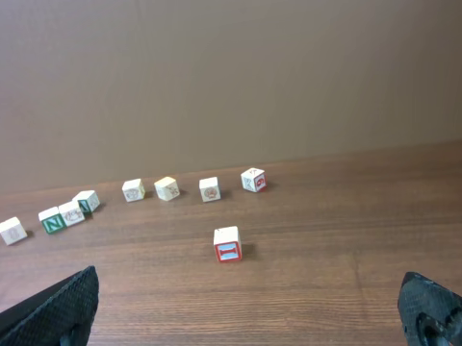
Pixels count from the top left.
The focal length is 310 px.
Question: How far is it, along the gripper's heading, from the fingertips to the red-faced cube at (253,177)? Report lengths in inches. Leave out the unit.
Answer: 15.6

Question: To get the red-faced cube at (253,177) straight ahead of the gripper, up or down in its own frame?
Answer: down

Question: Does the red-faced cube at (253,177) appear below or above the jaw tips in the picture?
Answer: above

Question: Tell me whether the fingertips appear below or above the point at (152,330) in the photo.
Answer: above

